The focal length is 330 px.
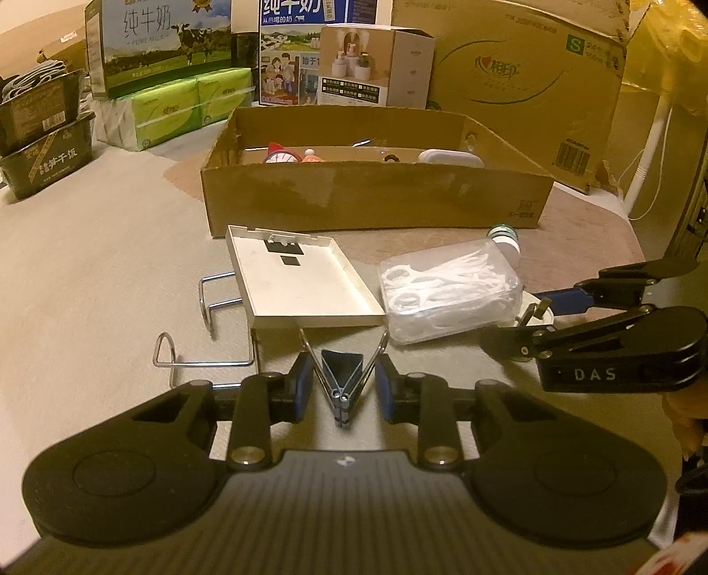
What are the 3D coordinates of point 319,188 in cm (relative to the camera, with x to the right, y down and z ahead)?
(-2.0, -7.0, 24.7)

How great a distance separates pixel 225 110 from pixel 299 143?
9.10 inches

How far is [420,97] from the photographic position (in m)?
0.464

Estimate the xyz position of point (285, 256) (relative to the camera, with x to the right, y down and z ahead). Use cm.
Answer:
(-4.1, -1.6, 22.3)

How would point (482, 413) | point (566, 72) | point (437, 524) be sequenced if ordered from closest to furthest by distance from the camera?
point (437, 524), point (482, 413), point (566, 72)

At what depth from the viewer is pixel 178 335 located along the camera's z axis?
188 mm

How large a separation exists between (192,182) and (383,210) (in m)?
0.224

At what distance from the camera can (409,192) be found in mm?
263

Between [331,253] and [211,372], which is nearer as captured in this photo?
[211,372]

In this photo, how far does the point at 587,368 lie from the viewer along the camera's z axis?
0.108 metres

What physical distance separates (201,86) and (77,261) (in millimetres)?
386

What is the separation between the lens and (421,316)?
181mm

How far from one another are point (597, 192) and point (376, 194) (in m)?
0.464

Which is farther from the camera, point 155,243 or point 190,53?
point 190,53

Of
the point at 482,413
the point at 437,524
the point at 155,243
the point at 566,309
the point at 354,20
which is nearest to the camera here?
the point at 437,524

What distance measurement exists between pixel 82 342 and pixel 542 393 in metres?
0.305

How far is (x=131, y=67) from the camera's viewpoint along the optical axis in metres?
0.370

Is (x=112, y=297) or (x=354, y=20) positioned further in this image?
(x=354, y=20)

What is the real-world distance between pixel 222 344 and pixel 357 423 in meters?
0.092

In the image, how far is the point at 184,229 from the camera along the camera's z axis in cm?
27.0

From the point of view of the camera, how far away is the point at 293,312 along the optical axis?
177 millimetres

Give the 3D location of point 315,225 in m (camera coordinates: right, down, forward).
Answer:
(-0.025, -0.045, 0.271)

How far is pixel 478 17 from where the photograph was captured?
1.173 feet
